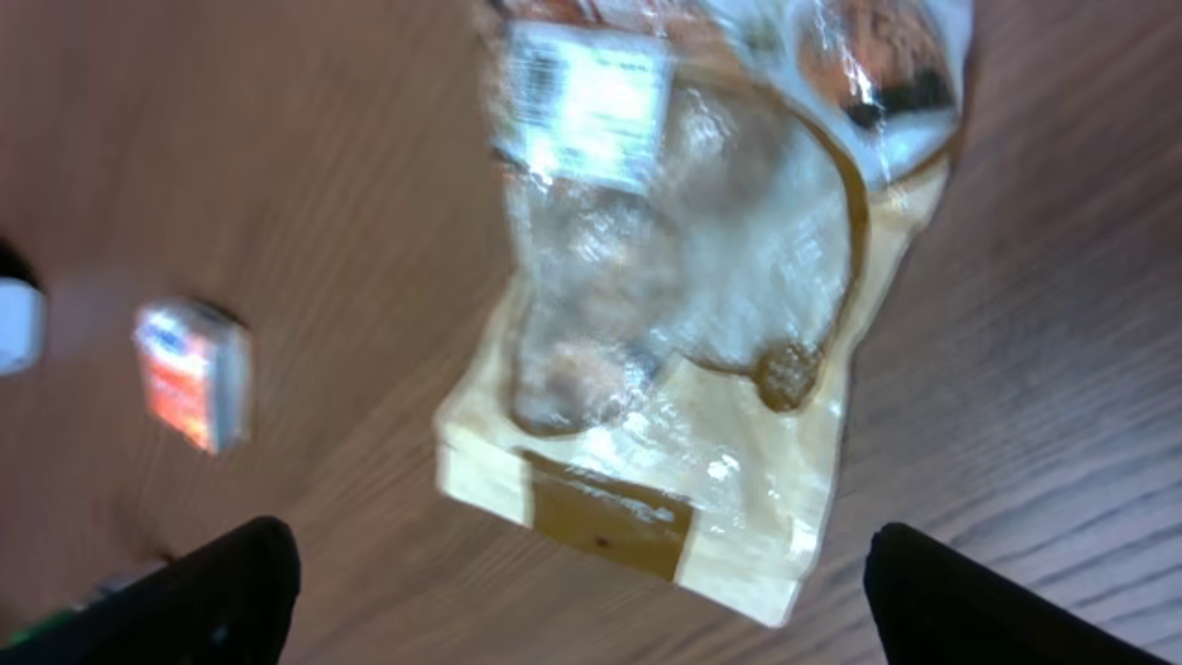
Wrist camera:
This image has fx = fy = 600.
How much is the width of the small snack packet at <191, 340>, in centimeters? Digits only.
5.7
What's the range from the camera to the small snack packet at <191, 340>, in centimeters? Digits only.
31.1
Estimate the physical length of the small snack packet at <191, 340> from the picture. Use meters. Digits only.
0.081
